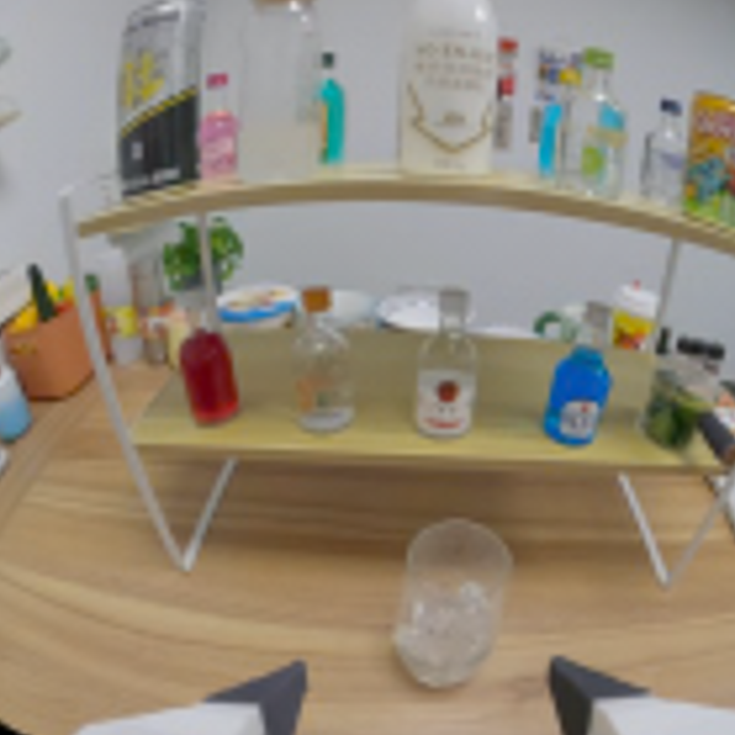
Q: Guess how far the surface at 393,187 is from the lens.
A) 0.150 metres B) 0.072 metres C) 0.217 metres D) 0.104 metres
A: C
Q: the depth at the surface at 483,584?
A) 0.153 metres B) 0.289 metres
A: B
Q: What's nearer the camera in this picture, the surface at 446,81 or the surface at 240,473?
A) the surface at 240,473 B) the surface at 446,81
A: B
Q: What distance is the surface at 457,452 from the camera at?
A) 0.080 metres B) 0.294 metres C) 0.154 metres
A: B
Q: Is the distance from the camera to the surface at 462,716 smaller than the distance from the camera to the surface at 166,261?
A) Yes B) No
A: A
